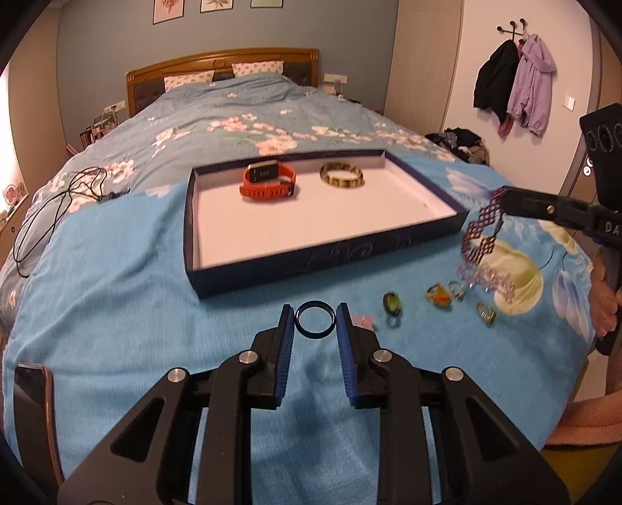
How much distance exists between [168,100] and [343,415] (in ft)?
6.37

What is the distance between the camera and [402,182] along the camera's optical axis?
333 millimetres

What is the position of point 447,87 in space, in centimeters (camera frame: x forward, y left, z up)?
(144.6, -114.1, 138.9)

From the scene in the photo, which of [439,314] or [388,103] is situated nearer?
[439,314]

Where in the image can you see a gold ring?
(487, 312)

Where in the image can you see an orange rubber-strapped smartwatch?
(268, 181)

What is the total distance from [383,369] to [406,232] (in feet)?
0.54

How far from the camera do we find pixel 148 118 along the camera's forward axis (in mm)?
990

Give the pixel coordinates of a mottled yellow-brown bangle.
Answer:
(342, 175)

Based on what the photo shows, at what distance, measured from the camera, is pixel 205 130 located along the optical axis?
57.0 cm

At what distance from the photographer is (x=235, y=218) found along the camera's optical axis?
0.24 m

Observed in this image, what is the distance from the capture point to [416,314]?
6.79 inches

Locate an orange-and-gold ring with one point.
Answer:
(438, 295)

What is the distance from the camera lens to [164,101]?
47.87 inches

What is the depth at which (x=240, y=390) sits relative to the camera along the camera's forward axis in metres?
0.06

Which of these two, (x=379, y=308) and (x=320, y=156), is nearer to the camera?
(x=379, y=308)

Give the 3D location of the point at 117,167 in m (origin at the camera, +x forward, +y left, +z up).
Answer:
(0.581, 0.680, 0.287)

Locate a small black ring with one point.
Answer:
(315, 321)

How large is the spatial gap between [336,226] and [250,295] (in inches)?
4.51

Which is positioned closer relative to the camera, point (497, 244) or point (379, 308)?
point (379, 308)

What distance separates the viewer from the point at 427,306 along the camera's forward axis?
178 mm

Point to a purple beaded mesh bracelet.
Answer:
(482,233)

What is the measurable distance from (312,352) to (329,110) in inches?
49.56
